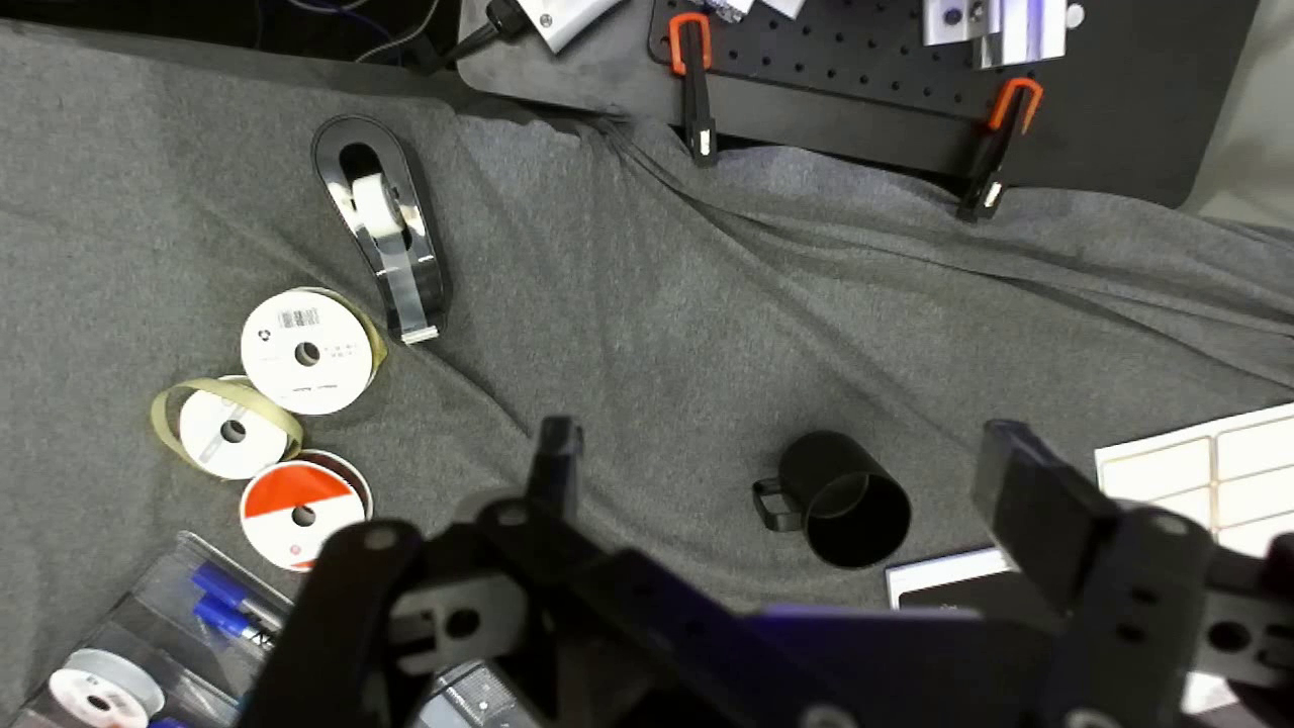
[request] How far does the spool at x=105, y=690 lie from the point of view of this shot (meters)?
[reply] 0.589 meters
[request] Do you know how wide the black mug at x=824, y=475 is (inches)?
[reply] 4.7 inches
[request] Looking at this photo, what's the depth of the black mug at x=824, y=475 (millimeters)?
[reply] 580 millimeters
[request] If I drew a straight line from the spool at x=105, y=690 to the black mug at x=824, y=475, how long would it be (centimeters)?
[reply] 59.3 centimeters
